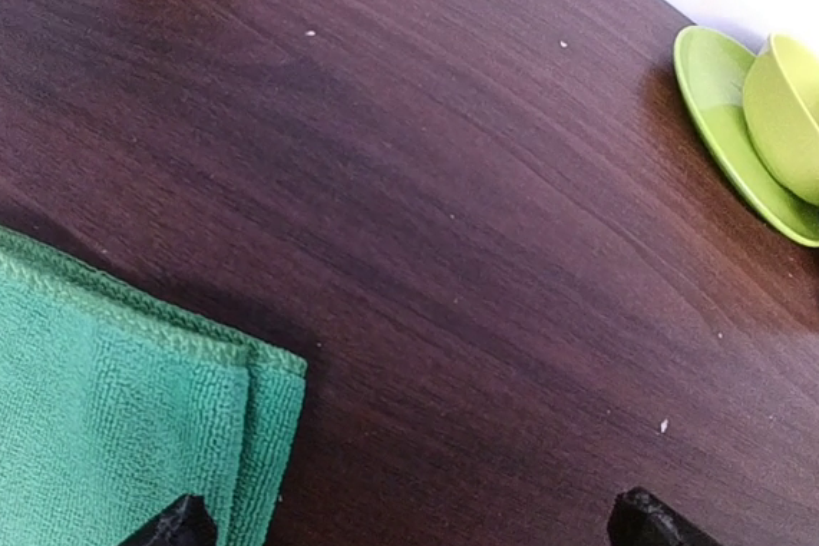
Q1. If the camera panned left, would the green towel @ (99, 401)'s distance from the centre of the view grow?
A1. No

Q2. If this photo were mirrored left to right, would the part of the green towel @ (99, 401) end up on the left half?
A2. No

